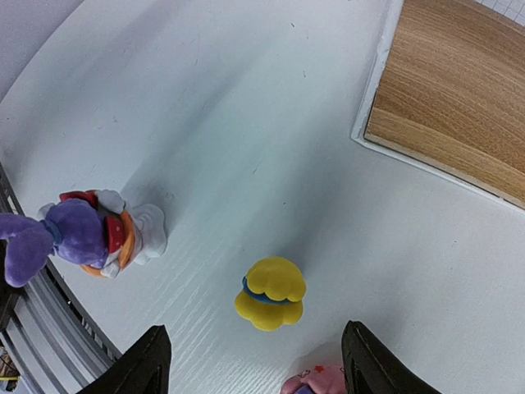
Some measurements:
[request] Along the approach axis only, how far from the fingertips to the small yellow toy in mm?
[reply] Something like 17 mm.
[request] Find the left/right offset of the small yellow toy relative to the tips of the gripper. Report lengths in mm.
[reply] 6 mm to the right, roughly.
